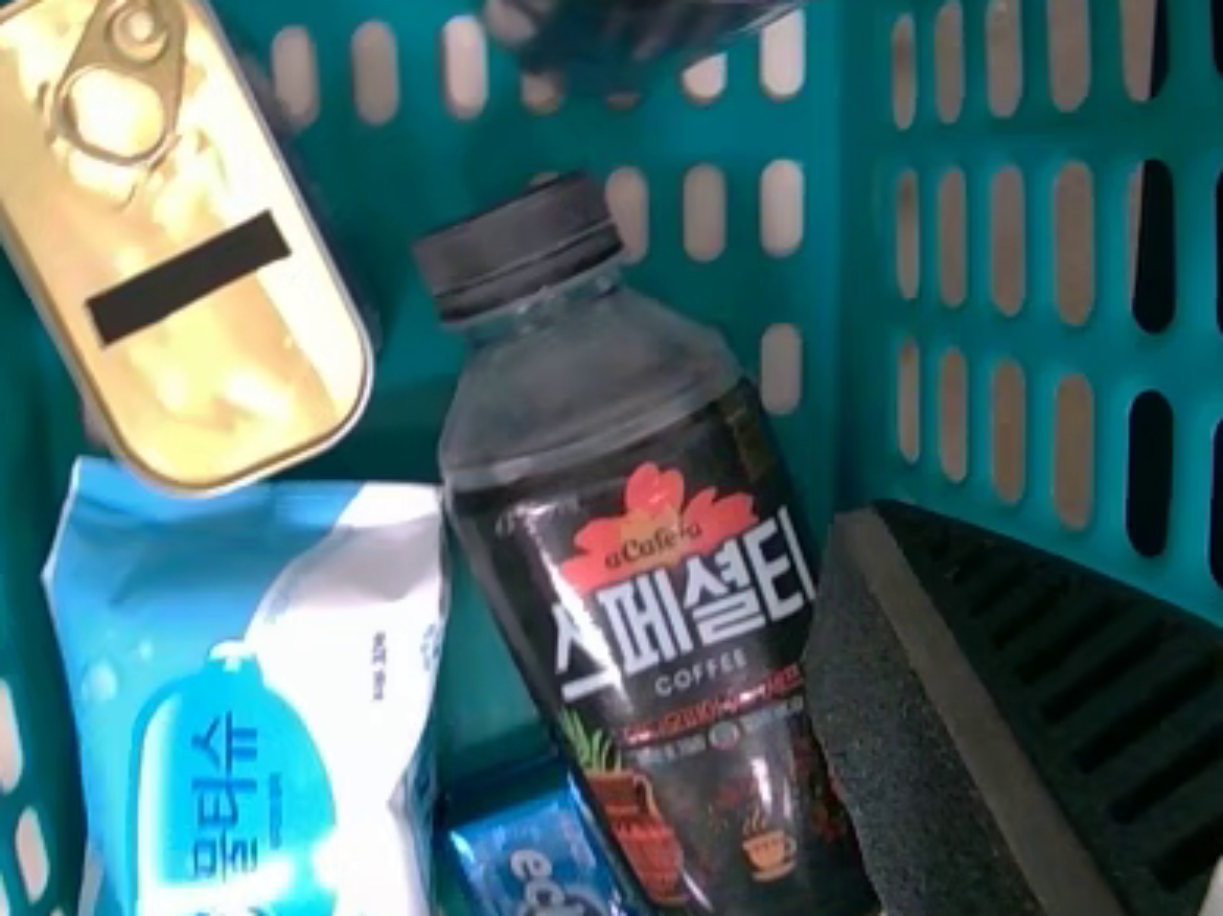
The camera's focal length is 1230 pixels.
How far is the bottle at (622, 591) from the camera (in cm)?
23.7
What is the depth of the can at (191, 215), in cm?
24.3
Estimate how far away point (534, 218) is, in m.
0.232
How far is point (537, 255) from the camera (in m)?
0.232
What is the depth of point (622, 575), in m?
0.227
